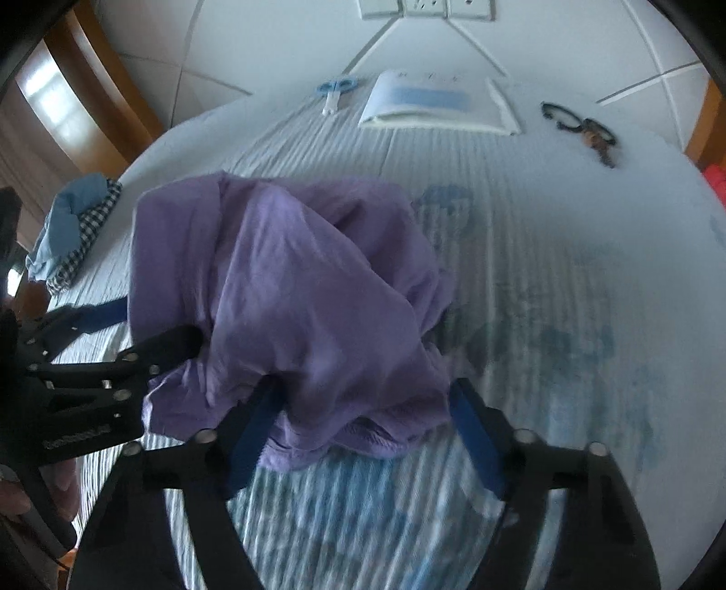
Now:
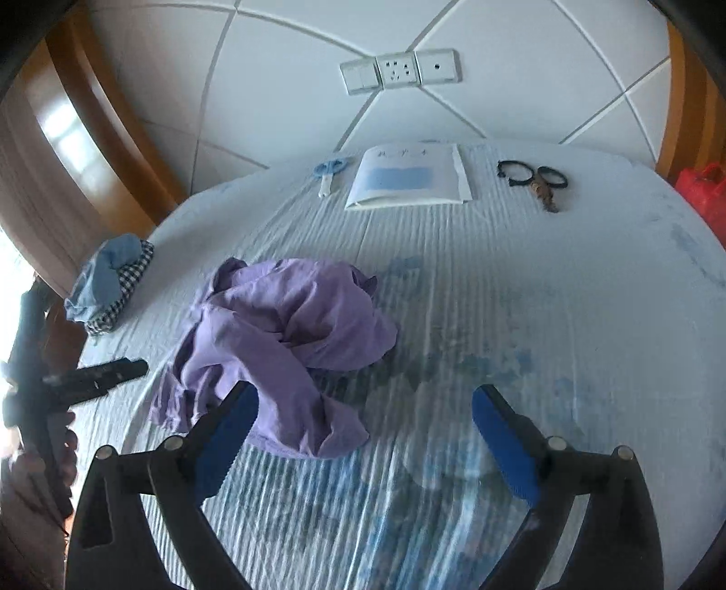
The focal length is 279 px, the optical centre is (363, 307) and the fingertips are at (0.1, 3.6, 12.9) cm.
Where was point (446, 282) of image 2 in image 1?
[506, 224]
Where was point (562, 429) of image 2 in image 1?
[639, 427]
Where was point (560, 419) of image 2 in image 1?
[637, 415]
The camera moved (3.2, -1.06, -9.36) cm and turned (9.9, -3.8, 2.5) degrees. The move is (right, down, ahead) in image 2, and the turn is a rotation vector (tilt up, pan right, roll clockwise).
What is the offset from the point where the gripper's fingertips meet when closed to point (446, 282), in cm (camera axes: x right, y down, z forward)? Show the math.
Same point in image 1: (506, 224)
Lens distortion: too large to triangulate
Depth by eye ≈ 27.6 cm
Right of the camera ≈ 8.5 cm
Down from the camera ≈ -2.5 cm
Offset = (right, down, depth) - fingertips = (8.5, -2.5, 27.6) - (0.1, 3.6, 12.9) = (8.4, -6.1, 14.7) cm
If I closed now, would that point be between the fingertips? no
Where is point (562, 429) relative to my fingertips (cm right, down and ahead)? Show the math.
Same point in image 1: (639, 427)
Lens distortion: too large to triangulate
Depth by eye ≈ 16.9 cm
Right of the camera ≈ 16.3 cm
Down from the camera ≈ 10.0 cm
Offset = (right, down, depth) - fingertips = (16.3, 10.0, 16.9) - (0.1, 3.6, 12.9) = (16.2, 6.4, 4.0) cm
If I closed now, would that point be between the fingertips? no
